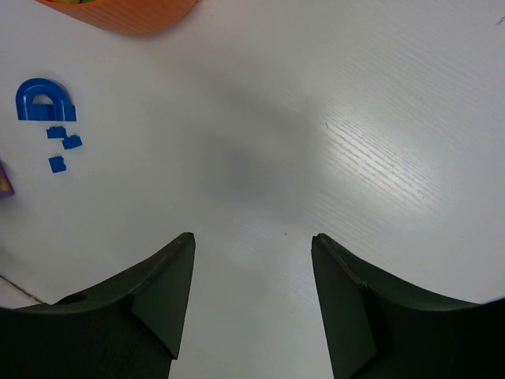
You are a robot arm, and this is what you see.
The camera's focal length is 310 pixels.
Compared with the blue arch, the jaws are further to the right in the image.
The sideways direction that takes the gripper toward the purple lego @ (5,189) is left.
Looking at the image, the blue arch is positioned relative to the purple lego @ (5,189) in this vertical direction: up.
